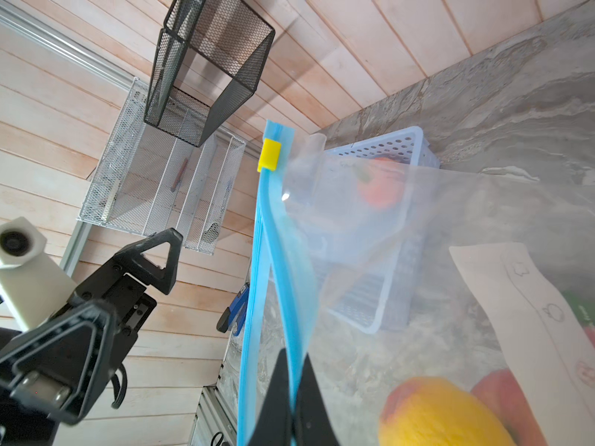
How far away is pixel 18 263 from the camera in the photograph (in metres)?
0.187

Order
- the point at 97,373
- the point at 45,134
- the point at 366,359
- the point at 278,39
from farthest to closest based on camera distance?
the point at 45,134
the point at 278,39
the point at 366,359
the point at 97,373

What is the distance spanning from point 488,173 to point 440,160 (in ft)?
0.230

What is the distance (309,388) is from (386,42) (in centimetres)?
50.9

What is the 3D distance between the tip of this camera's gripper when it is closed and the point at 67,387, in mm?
177

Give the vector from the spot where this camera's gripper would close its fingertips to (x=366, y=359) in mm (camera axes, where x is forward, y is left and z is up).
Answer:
(294, -106, -147)

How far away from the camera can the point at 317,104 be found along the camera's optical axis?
24.08 inches

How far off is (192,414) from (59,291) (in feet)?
2.450

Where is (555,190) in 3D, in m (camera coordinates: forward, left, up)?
(0.268, -0.275, 0.032)

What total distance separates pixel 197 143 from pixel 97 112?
283 mm

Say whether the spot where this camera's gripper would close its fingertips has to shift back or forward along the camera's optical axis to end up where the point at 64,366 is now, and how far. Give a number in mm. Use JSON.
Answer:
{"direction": "forward", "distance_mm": 69}

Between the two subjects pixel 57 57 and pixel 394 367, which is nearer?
pixel 394 367

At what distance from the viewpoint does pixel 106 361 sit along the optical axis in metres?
0.170

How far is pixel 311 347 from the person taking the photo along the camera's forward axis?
44.5cm

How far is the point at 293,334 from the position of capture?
8.1cm

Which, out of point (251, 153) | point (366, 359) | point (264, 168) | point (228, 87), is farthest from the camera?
point (251, 153)

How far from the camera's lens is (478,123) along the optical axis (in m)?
0.354

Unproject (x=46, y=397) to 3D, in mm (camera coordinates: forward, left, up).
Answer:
(161, 163, -106)

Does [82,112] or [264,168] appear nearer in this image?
[264,168]

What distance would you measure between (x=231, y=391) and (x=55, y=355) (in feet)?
2.012

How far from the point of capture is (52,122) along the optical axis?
1.983 feet

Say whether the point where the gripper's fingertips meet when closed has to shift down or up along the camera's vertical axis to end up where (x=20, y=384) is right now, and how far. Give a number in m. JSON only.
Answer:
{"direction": "down", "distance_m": 0.046}

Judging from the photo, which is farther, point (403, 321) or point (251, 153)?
point (251, 153)

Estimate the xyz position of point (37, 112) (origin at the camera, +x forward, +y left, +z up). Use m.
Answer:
(0.588, 0.626, 0.249)

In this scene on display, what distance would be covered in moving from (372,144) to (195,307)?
66.9cm

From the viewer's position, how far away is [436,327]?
1.090 ft

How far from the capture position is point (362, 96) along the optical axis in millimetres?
550
